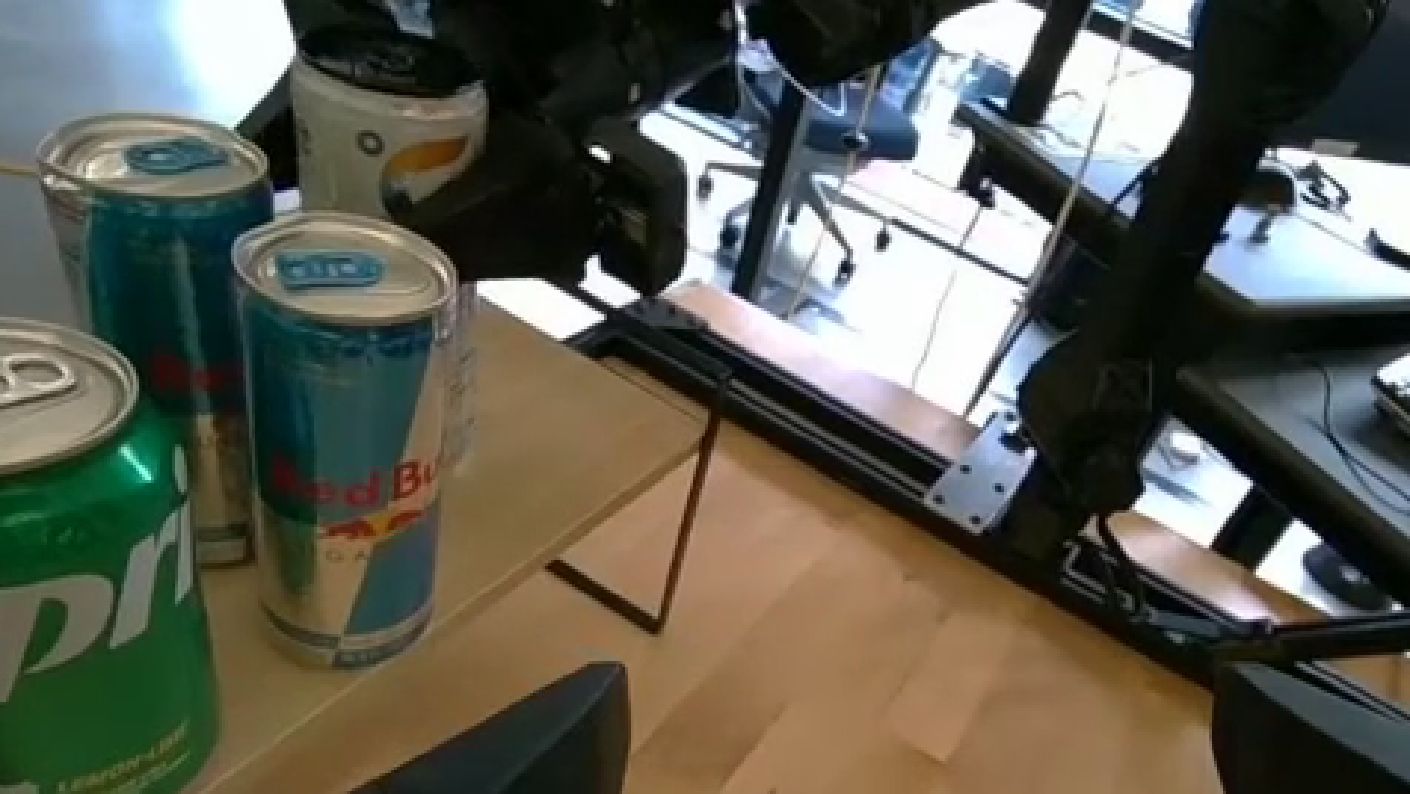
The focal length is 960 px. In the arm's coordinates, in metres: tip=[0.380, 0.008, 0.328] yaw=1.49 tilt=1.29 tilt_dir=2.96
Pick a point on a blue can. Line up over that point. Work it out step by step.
Blue can: pixel (348, 282)
Spot straight below the gripper: below the image
Offset right in the image ≈ -0.121 m
Offset up in the image ≈ 0.155 m
Image right, in the arm's axes = (cos(yaw), sin(yaw)) = (cos(1.49), sin(1.49)) = (0.081, 0.997)
Image up, in the arm's axes = (-sin(yaw), cos(yaw)) = (-0.997, 0.081)
Move = offset right · image right + offset up · image up = -0.121 · (0.081, 0.997) + 0.155 · (-0.997, 0.081) = (-0.164, -0.108) m
Target = tip + move = (0.380, 0.008) + (-0.164, -0.108) = (0.216, -0.100) m
Length of the move = √((-0.164)² + (-0.108)²) = 0.196 m
Already lined up (within 0.02 m)? 0.196 ≥ 0.02, so no
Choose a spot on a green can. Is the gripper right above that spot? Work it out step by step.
Green can: pixel (37, 599)
Spot straight below the gripper: below the image
Offset right in the image ≈ -0.148 m
Offset up in the image ≈ 0.070 m
Image right, in the arm's axes = (cos(yaw), sin(yaw)) = (cos(1.49), sin(1.49)) = (0.081, 0.997)
Image up, in the arm's axes = (-sin(yaw), cos(yaw)) = (-0.997, 0.081)
Move = offset right · image right + offset up · image up = -0.148 · (0.081, 0.997) + 0.070 · (-0.997, 0.081) = (-0.082, -0.142) m
Target = tip + move = (0.380, 0.008) + (-0.082, -0.142) = (0.298, -0.134) m
Length of the move = √((-0.082)² + (-0.142)²) = 0.164 m
Lined up (within 0.02 m)? 0.164 ≥ 0.02, so no
